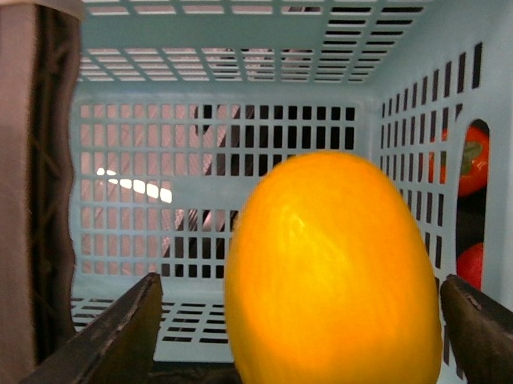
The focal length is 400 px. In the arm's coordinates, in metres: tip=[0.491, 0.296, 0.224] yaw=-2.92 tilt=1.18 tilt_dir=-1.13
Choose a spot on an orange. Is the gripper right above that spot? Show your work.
Orange: at (332, 317)
Going straight down, the gripper lands at: (296, 291)
Gap right in the image ~ 0.013 m
Gap up in the image ~ -0.011 m
Image right, in the arm's axes = (cos(yaw), sin(yaw)) = (cos(-2.92), sin(-2.92)) = (-0.976, -0.220)
Image up, in the arm's axes = (-sin(yaw), cos(yaw)) = (0.220, -0.976)
Move = gap right * image right + gap up * image up = 0.013 * (-0.976, -0.220) + (-0.011) * (0.220, -0.976) = (-0.015, 0.008) m
Goal = tip + move = (0.491, 0.296) + (-0.015, 0.008) = (0.476, 0.304) m
Length of the move = sqrt((-0.015)**2 + 0.008**2) = 0.017 m
Lined up (within 0.02 m)? 0.017 < 0.02, so yes
